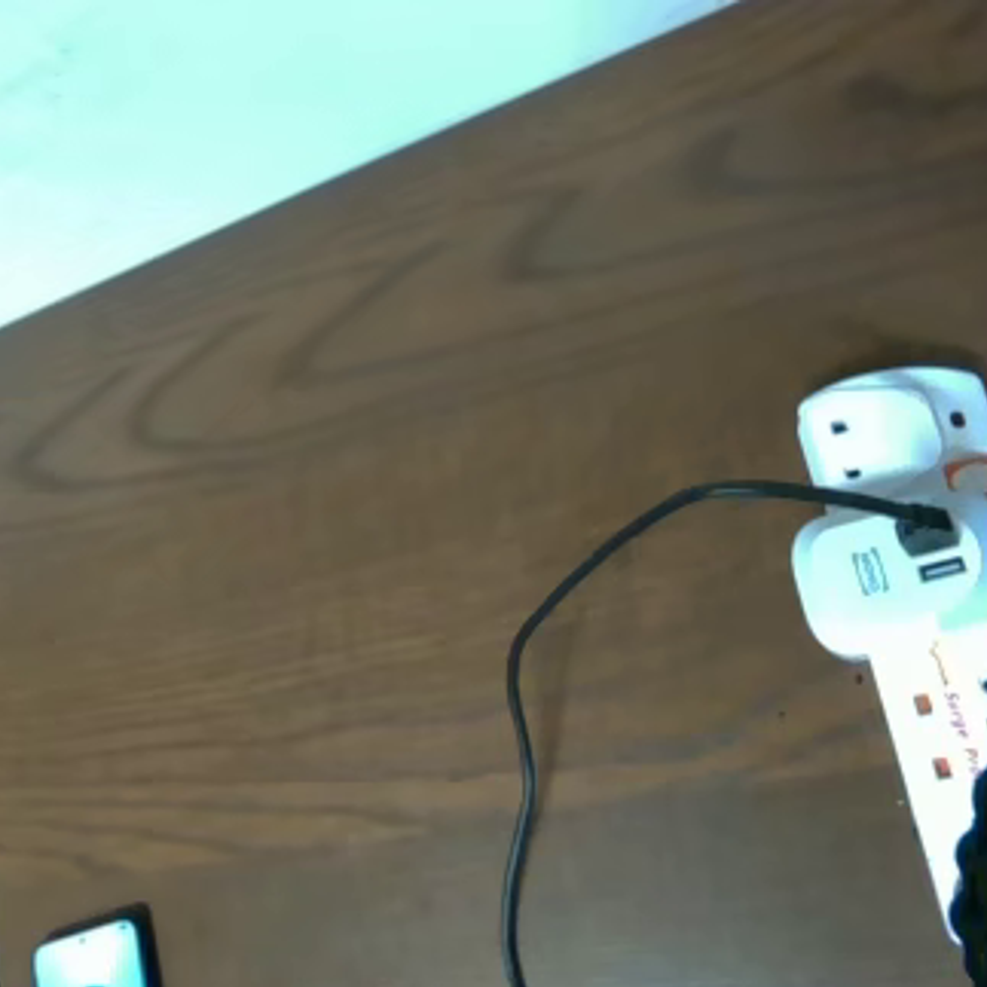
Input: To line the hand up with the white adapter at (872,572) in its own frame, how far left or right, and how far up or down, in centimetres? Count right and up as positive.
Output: [14.4, -7.4]
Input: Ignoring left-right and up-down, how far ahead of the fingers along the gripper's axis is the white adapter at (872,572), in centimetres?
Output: 22.6
